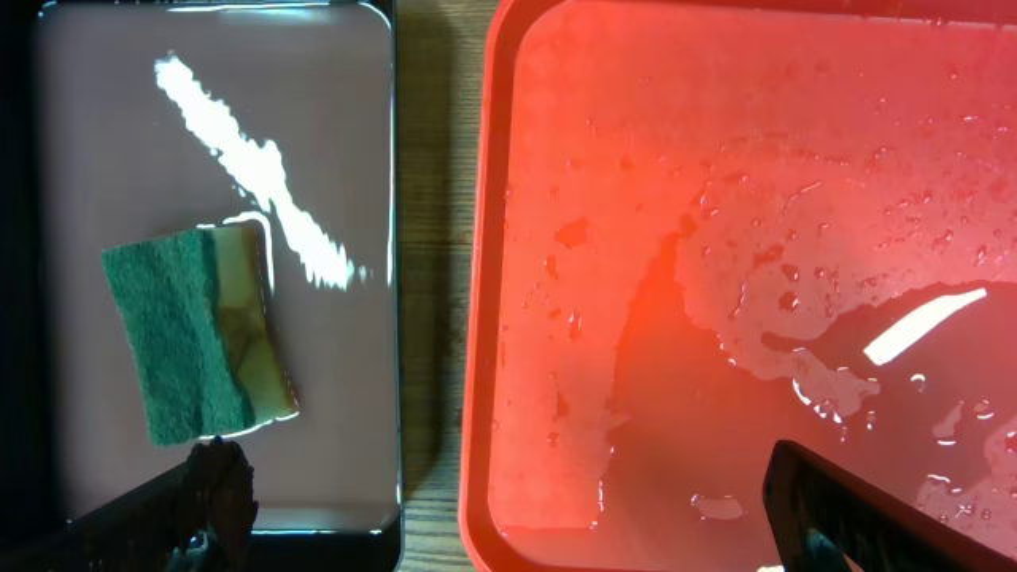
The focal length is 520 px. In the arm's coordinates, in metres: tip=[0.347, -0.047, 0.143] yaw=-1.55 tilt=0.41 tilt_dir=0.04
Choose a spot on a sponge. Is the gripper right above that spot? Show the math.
Sponge: pixel (185, 278)
Going straight down, the gripper lands at: (511, 345)
Offset right in the picture ~ -0.138 m
Offset up in the picture ~ 0.032 m
Picture right, in the arm's axes = (cos(yaw), sin(yaw)) = (cos(-1.55), sin(-1.55)) = (0.021, -1.000)
Picture up, in the arm's axes = (-sin(yaw), cos(yaw)) = (1.000, 0.021)
Move = offset right * picture right + offset up * picture up = -0.138 * (0.021, -1.000) + 0.032 * (1.000, 0.021) = (0.029, 0.139) m
New position = tip + move = (0.347, -0.047) + (0.029, 0.139) = (0.376, 0.092) m
Length of the move = sqrt(0.029**2 + 0.139**2) = 0.142 m
Lined up (within 0.02 m)? 0.142 >= 0.02, so no
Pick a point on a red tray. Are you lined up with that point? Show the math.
Red tray: pixel (747, 189)
Going straight down, the gripper lands at: (511, 345)
Offset right in the picture ~ 0.110 m
Offset up in the picture ~ 0.075 m
Picture right, in the arm's axes = (cos(yaw), sin(yaw)) = (cos(-1.55), sin(-1.55)) = (0.021, -1.000)
Picture up, in the arm's axes = (-sin(yaw), cos(yaw)) = (1.000, 0.021)
Move = offset right * picture right + offset up * picture up = 0.110 * (0.021, -1.000) + 0.075 * (1.000, 0.021) = (0.077, -0.108) m
New position = tip + move = (0.347, -0.047) + (0.077, -0.108) = (0.424, -0.155) m
Length of the move = sqrt(0.077**2 + (-0.108)**2) = 0.133 m
Lined up (within 0.02 m)? 0.133 >= 0.02, so no
